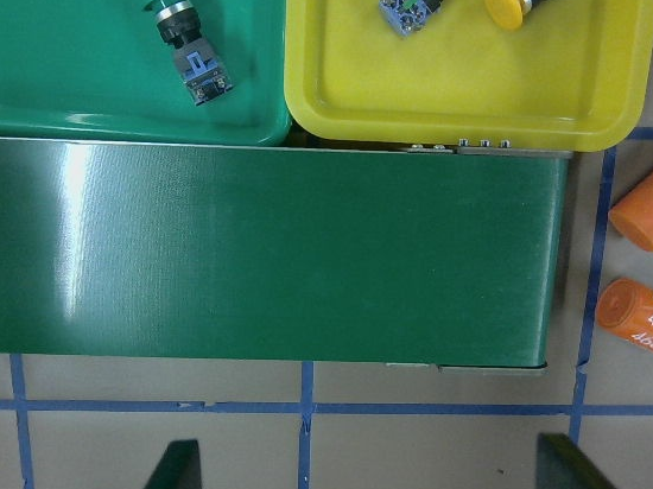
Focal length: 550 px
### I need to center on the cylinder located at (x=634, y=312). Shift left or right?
I'd say right.

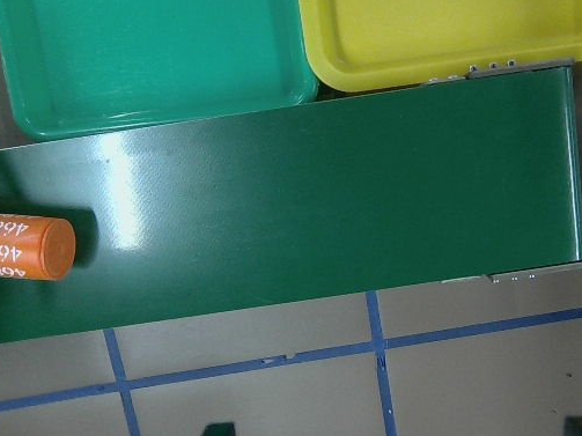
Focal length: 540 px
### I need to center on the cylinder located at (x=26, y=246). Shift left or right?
I'd say left.

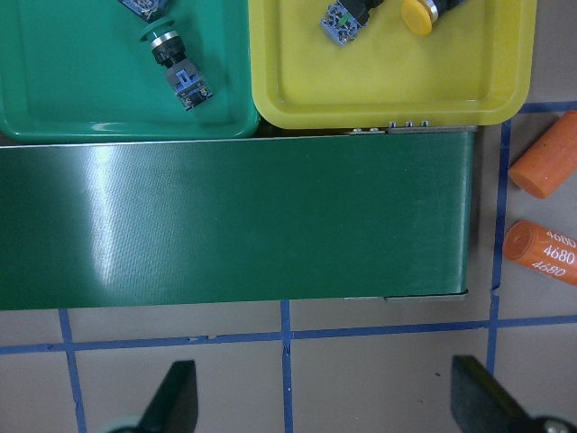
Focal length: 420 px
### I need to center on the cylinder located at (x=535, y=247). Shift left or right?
I'd say right.

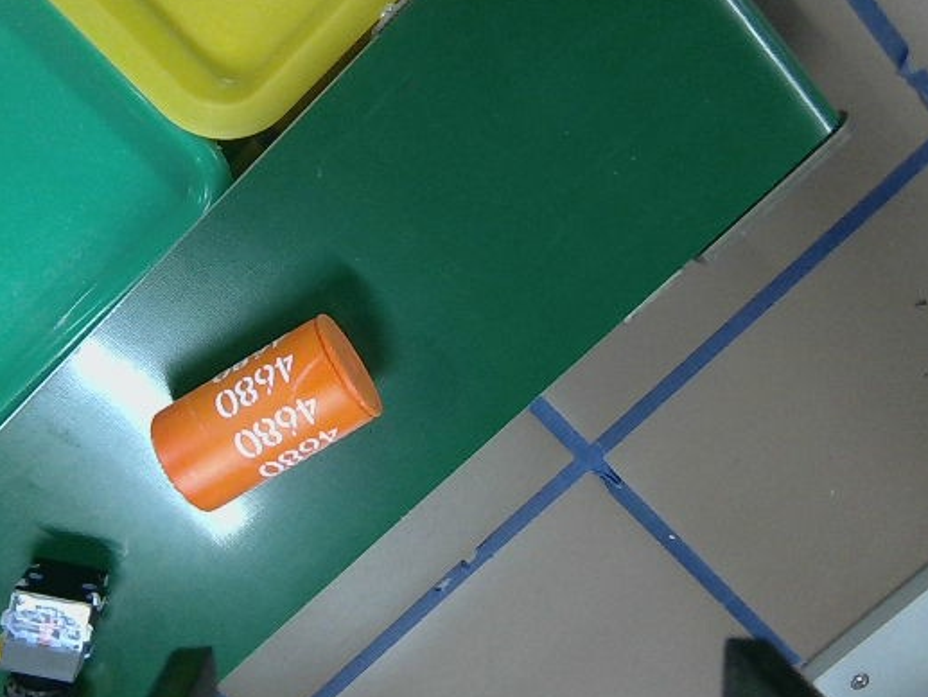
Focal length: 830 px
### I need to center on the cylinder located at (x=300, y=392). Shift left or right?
I'd say left.

